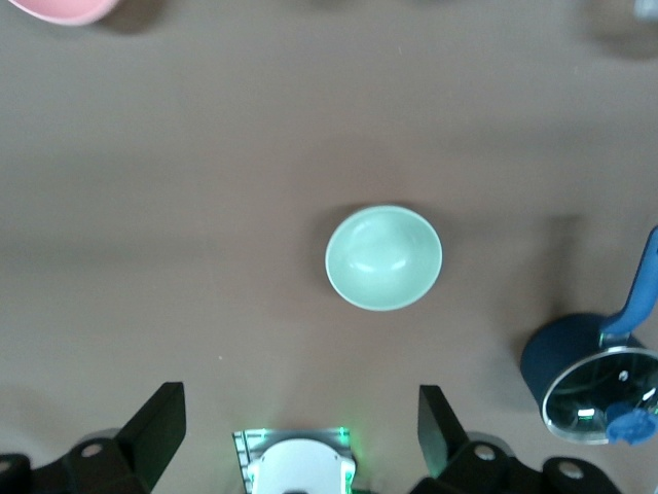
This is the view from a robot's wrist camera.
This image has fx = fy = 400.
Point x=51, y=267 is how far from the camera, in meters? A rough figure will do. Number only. 0.52
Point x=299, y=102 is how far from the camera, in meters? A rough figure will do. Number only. 0.43
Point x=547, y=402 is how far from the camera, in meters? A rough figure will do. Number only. 0.52
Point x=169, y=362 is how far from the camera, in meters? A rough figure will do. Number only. 0.60
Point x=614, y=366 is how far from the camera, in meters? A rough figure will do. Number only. 0.49
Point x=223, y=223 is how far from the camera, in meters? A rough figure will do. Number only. 0.50
